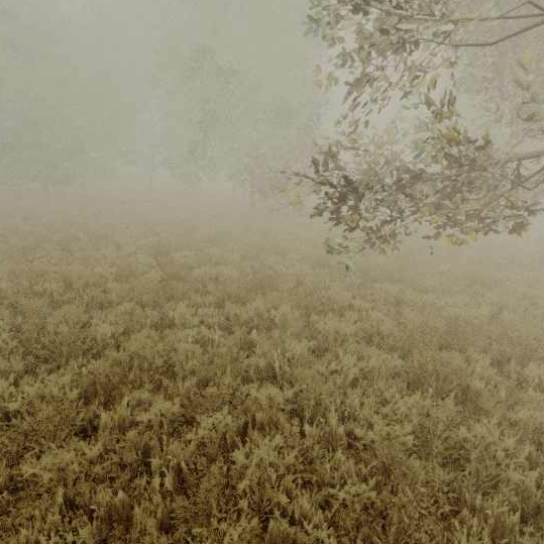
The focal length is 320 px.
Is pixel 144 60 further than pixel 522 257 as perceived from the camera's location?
Yes

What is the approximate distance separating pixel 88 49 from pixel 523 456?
1178 inches

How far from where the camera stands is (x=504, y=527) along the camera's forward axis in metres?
2.96

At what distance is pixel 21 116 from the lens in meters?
20.0

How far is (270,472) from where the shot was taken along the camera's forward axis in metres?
3.06

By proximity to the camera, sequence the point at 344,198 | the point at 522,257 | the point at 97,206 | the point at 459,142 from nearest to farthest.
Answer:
the point at 459,142 < the point at 344,198 < the point at 522,257 < the point at 97,206

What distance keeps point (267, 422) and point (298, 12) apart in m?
18.7

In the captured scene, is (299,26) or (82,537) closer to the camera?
(82,537)

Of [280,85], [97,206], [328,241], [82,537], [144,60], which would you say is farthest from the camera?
[144,60]

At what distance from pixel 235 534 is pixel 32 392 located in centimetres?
274

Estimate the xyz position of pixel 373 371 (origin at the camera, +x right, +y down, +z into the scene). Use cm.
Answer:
(138, 135, 452)

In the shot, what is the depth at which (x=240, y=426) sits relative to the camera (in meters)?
3.81

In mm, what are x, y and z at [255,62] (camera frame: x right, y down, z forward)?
(-966, -12353, 18314)

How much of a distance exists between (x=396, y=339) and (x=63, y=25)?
27.9 metres

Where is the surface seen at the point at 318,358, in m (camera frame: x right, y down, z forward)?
(0.77, 1.44, 5.50)

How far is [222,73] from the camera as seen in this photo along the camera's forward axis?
15173 millimetres

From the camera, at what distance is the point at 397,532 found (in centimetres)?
276

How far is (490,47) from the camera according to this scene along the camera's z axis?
30.1 feet

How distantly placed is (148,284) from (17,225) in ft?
32.9

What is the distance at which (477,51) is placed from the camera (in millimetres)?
8720

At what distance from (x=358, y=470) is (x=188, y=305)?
15.2 feet

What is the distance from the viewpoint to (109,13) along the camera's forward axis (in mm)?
21896

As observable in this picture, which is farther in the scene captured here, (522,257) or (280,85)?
(280,85)
